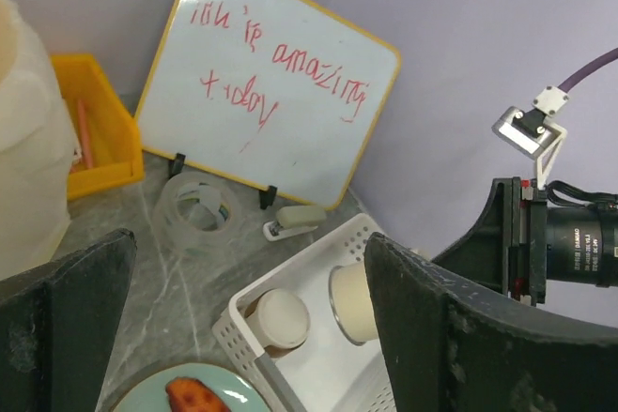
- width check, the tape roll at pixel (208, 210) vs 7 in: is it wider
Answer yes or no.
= No.
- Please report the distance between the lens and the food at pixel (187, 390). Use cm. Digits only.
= 40.7
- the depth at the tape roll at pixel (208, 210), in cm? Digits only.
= 58.7
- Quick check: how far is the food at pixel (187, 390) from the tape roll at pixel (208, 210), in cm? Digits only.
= 24.9
